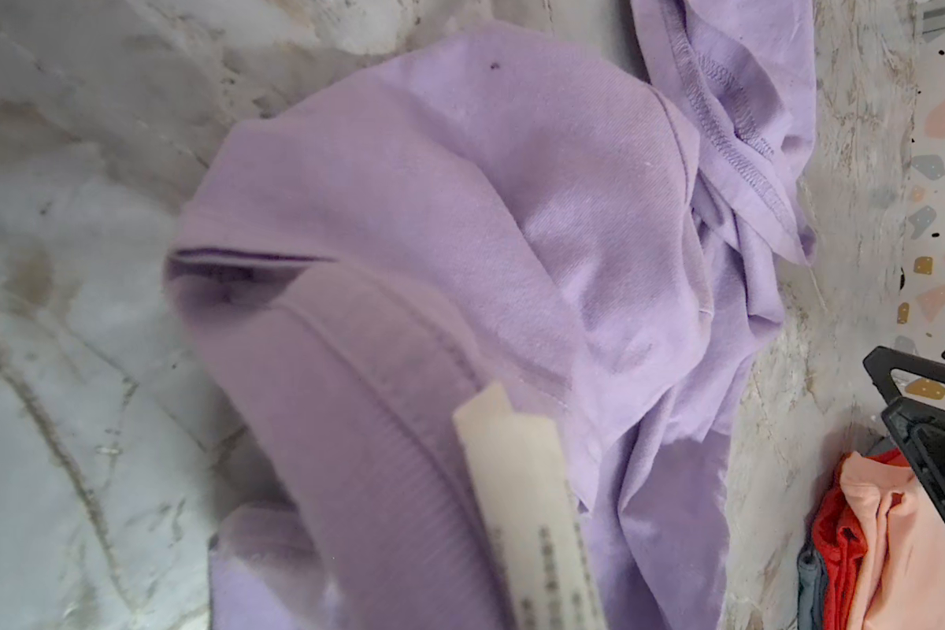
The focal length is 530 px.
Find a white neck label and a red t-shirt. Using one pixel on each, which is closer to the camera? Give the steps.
White neck label: pixel (537, 535), depth: about 8.0 cm
Red t-shirt: pixel (832, 600), depth: about 45.2 cm
Depths: 8.0 < 45.2
Closer: white neck label
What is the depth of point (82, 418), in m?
0.13
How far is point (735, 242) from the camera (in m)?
0.28
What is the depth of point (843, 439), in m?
0.53
